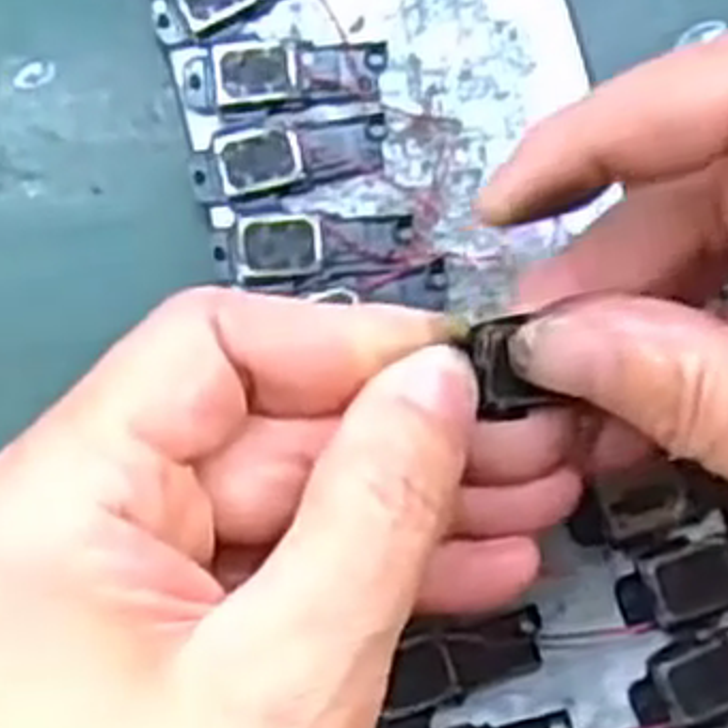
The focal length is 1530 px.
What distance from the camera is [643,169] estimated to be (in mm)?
221

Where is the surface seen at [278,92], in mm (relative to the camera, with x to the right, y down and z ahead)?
(-17, -54, 303)

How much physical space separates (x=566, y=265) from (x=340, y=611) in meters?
0.073

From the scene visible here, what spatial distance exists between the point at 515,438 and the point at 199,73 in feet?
0.343

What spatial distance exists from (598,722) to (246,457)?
97 mm

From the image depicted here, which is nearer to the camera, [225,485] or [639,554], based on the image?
[225,485]

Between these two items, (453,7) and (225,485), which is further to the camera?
(453,7)

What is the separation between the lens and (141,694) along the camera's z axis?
0.672 feet

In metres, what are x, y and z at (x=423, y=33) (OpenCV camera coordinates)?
(0.012, -0.067, 0.309)

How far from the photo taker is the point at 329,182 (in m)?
0.304

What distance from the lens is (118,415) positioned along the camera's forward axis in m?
0.218

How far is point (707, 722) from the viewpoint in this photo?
0.954 feet

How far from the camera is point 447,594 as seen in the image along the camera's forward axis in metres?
0.255

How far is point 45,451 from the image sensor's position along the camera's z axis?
0.214m

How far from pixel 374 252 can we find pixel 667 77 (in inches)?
3.75

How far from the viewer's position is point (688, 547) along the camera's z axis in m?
0.295

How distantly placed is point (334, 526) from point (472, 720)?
0.288ft

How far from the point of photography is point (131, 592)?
21.1cm

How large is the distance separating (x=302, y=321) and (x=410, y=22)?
9.9cm

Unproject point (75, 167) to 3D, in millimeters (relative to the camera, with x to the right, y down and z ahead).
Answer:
(-59, -40, 310)

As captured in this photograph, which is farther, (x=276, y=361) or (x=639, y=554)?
(x=639, y=554)
